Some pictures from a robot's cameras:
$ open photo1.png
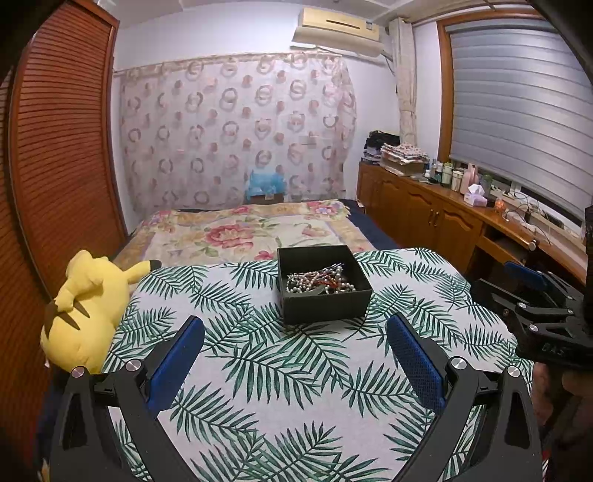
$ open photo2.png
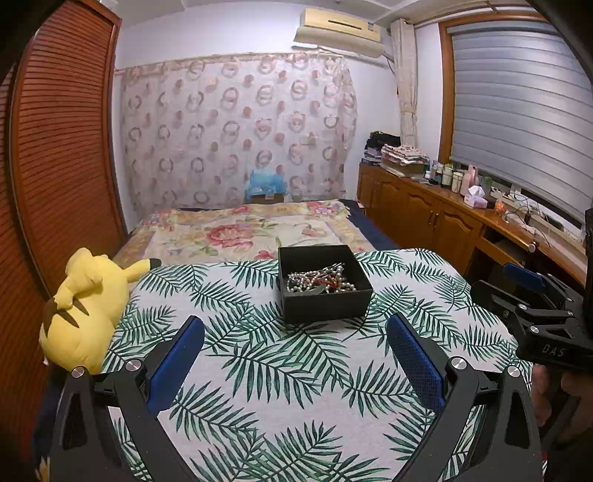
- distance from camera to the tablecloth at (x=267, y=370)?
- Approx. 0.26 m.
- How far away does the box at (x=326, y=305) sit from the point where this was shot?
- Approx. 0.31 m.
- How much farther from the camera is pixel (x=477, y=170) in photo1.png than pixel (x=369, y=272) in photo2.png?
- 0.82 m.
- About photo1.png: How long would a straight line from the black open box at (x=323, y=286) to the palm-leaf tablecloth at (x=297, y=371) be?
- Approx. 0.14 m.
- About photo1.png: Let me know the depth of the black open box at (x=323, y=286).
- Approx. 0.35 m.
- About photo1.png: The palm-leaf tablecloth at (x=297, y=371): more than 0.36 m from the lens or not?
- Nope.
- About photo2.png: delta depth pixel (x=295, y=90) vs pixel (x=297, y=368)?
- Approx. 1.48 m.
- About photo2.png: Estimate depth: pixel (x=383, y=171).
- Approx. 1.87 m.
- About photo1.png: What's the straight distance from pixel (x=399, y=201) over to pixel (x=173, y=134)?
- Approx. 2.08 m.
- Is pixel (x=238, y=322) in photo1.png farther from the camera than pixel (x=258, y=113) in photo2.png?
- Nope.
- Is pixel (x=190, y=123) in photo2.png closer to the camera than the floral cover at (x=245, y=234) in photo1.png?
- Nope.
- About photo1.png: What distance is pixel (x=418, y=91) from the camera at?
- Approx. 1.57 m.
